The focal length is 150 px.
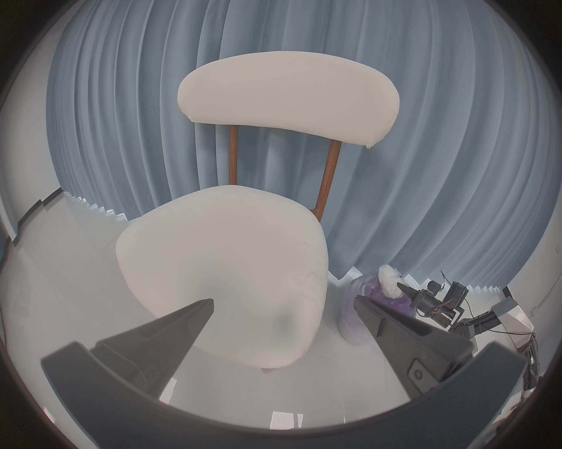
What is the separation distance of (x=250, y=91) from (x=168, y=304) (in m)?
0.43

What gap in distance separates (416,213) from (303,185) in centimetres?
45.0

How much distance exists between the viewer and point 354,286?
0.47 meters

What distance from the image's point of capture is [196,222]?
28.3 cm

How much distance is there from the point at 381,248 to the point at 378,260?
7.0 centimetres

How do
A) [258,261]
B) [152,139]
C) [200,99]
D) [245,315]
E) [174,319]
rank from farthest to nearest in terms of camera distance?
[152,139]
[200,99]
[258,261]
[245,315]
[174,319]

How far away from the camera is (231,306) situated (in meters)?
0.17

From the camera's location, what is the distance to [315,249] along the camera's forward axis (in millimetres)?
267

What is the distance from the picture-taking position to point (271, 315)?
0.17 m

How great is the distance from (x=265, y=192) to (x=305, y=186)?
0.707 ft

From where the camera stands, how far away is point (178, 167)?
0.51 meters

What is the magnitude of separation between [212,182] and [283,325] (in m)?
0.51

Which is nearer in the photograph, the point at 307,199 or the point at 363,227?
the point at 363,227

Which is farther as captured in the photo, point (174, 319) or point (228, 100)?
point (228, 100)

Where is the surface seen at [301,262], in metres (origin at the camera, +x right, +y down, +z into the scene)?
(0.033, 0.062, 0.238)

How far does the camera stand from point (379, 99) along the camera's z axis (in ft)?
0.57

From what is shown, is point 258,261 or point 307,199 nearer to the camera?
point 258,261

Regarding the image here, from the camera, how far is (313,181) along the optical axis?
54.4cm

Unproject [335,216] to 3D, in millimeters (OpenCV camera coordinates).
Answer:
(227, -33, 606)

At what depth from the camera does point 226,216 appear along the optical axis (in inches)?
12.26

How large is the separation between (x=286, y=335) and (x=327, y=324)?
520 millimetres

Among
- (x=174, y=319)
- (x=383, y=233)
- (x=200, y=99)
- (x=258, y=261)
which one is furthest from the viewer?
(x=383, y=233)

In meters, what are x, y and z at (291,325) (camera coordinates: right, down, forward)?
(0.013, 0.121, 0.161)
